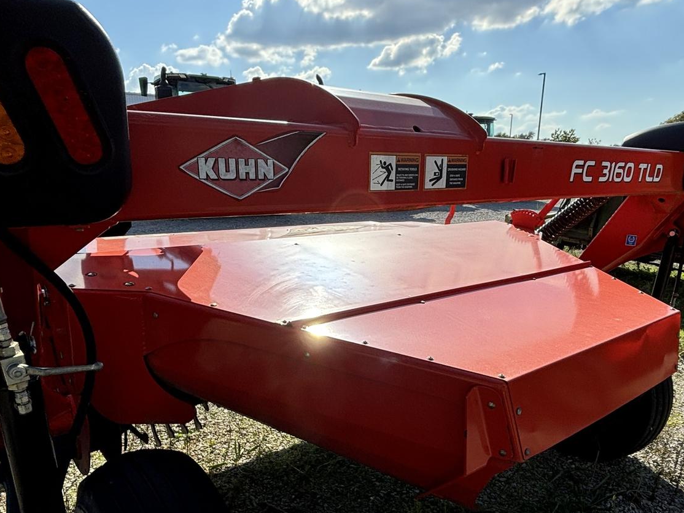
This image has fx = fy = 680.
Q: If I'm looking through this camera, how far away is the black hydraulic hose at pixel 81,323? Measure in cm.
A: 138 cm.
Q: Give an estimate of the distance between the black guard panel at pixel 11,81 and the black hydraulic hose at pixel 81,323. Measure in cm.
A: 48 cm.
